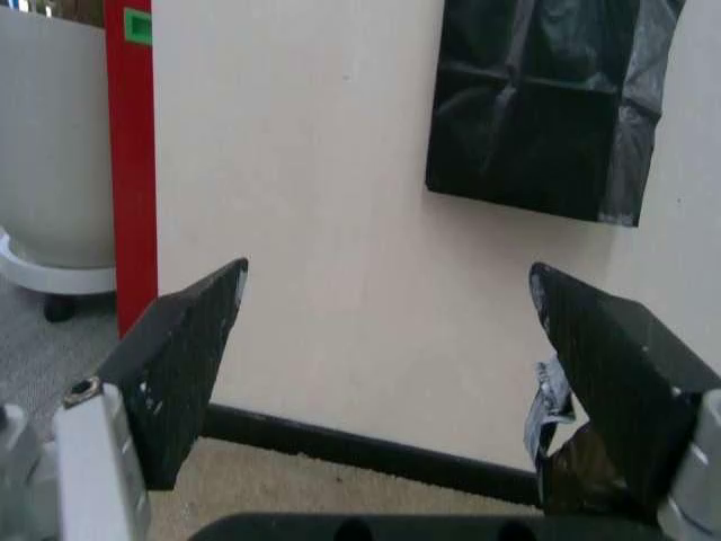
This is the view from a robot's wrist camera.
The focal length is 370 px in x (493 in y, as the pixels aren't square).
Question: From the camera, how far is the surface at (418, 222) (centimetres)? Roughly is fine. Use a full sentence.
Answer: In this image, the depth of the surface at (418, 222) is roughly 56 centimetres.

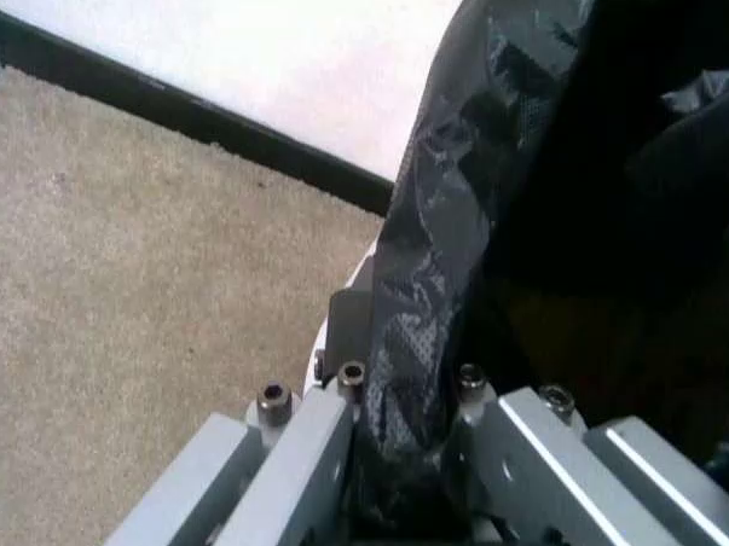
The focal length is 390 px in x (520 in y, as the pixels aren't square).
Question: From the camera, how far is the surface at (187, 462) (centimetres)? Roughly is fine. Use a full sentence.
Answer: In this image, the depth of the surface at (187, 462) is roughly 7 centimetres.

